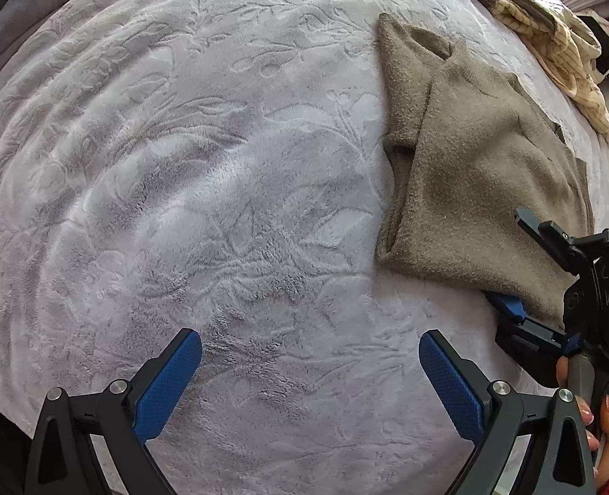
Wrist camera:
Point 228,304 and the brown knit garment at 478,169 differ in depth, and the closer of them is point 228,304.
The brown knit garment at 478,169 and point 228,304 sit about 0.212 m from each other.
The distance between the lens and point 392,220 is 0.163 m.
